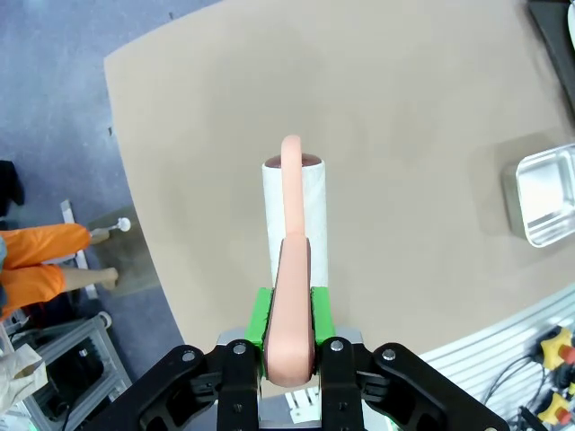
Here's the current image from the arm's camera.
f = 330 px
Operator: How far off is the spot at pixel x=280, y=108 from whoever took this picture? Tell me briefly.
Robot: 42cm, roughly.
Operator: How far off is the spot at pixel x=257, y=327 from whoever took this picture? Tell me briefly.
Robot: 13cm, roughly.
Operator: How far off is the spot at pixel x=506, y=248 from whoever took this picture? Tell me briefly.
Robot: 42cm, roughly.
